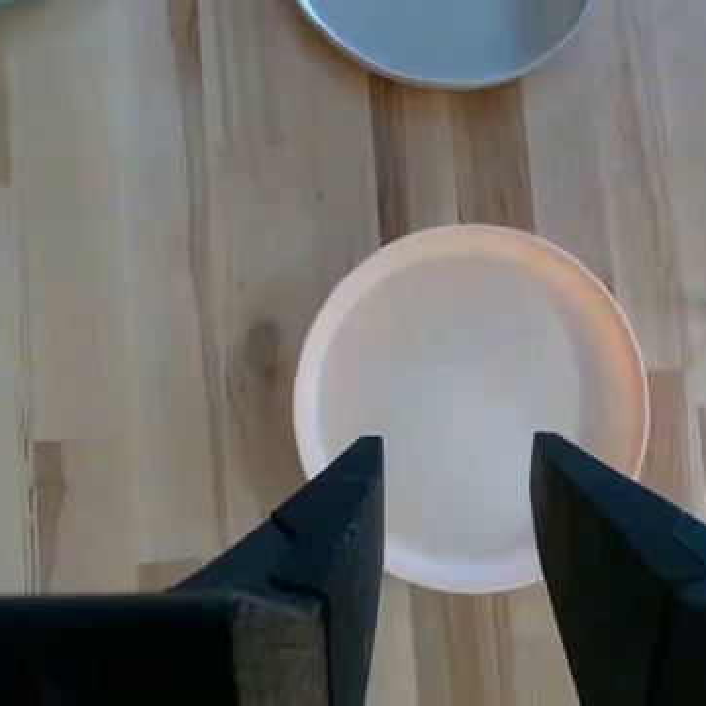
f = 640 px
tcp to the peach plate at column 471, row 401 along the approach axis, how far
216 mm
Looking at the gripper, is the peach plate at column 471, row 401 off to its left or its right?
right
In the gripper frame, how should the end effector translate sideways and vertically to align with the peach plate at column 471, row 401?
26 mm to the right and 88 mm down
